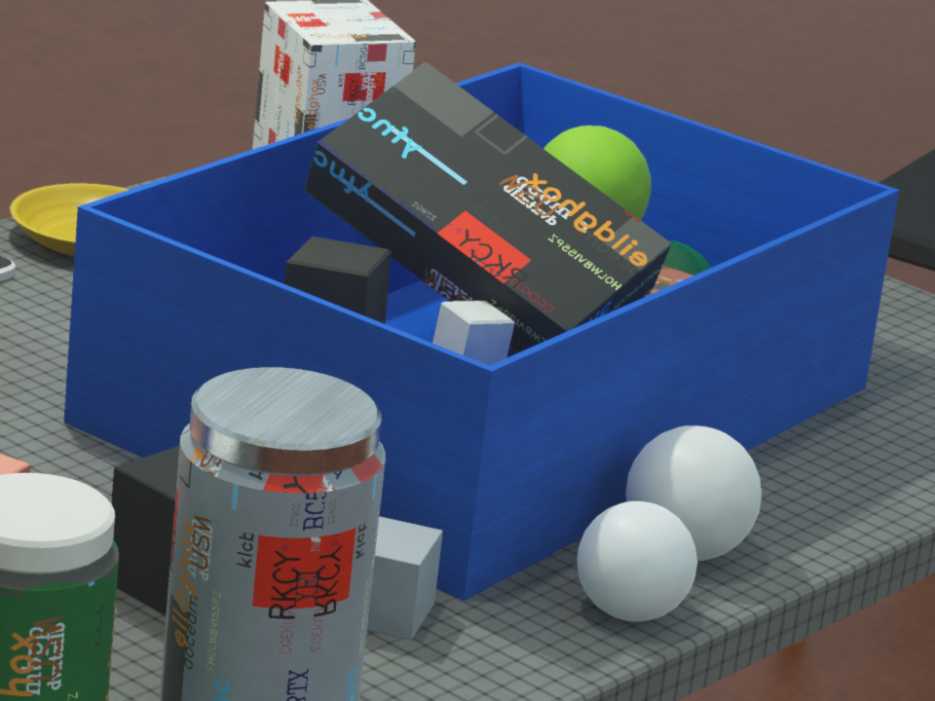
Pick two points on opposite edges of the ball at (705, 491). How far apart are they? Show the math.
True size ≈ 6.5 cm
Opposite edges: (648, 444), (750, 528)
Size in pixels = √((750 − 648)² + (528 − 444)²) = 132 px
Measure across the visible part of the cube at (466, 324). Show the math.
True size ≈ 3.8 cm
Opposite edges: (439, 314), (509, 342)
Size in pixels = √((509 − 439)² + (342 − 314)²) = 75 px
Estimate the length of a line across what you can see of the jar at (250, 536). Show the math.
True size ≈ 8.6 cm
Opposite edges: (173, 530), (375, 546)
Size in pixels = √((375 − 173)² + (546 − 530)²) = 203 px
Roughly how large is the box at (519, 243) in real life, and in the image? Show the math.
True size ≈ 17.0 cm
Opposite edges: (350, 118), (612, 311)
Size in pixels = √((612 − 350)² + (311 − 118)²) = 325 px
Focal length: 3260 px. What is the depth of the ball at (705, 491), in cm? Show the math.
Depth = focal length × true size / size in pixels = 3260 × 6.5 / 132 = 160.5 cm
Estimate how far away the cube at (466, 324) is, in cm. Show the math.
Depth = focal length × true size / size in pixels = 3260 × 3.8 / 75 = 165.2 cm
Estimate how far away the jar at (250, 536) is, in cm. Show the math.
Depth = focal length × true size / size in pixels = 3260 × 8.6 / 203 = 138.1 cm
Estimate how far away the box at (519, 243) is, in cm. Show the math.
Depth = focal length × true size / size in pixels = 3260 × 17.0 / 325 = 170.5 cm
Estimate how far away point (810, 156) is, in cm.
464.2
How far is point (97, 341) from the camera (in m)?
1.652
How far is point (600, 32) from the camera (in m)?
5.073
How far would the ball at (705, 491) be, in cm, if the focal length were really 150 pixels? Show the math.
Depth = focal length × true size / size in pixels = 150 × 6.5 / 132 = 7.4 cm
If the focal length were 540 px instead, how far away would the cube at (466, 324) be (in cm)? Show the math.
Depth = focal length × true size / size in pixels = 540 × 3.8 / 75 = 27.4 cm
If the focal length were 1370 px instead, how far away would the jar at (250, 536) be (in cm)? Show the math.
Depth = focal length × true size / size in pixels = 1370 × 8.6 / 203 = 58.0 cm
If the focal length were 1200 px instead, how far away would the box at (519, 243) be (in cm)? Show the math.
Depth = focal length × true size / size in pixels = 1200 × 17.0 / 325 = 62.8 cm
